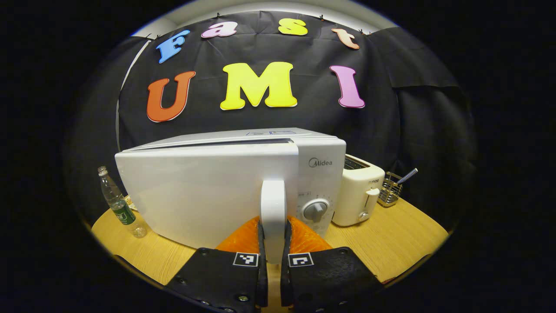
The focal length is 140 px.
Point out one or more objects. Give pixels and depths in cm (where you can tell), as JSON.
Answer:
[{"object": "white microwave", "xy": [322, 174], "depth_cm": 16.2}, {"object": "wooden table", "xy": [391, 234]}, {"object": "plastic bottle", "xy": [120, 204]}, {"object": "white toaster", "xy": [358, 193], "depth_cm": 23.0}, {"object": "wire caddy", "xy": [391, 189]}]

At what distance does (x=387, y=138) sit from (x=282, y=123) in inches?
24.80

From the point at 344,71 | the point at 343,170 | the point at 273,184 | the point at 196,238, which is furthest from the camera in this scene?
the point at 344,71

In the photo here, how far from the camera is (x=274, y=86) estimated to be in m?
0.56

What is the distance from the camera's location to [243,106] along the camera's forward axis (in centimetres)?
56.0

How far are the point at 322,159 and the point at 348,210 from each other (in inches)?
7.21

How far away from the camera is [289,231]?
4.00 inches

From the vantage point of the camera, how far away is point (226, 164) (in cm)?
12.3

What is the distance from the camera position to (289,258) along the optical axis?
0.209ft

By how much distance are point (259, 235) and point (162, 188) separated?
5.76 inches

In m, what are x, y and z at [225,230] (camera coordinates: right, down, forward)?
(-0.067, 0.106, 0.150)

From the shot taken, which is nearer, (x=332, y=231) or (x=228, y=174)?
(x=228, y=174)

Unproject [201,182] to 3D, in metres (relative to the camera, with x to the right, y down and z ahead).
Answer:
(-0.079, 0.028, 0.129)

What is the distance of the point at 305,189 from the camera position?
6.59 inches

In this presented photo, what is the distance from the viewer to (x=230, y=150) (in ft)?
0.40

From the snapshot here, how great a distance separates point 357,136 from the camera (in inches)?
24.50

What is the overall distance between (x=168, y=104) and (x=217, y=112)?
27.8cm
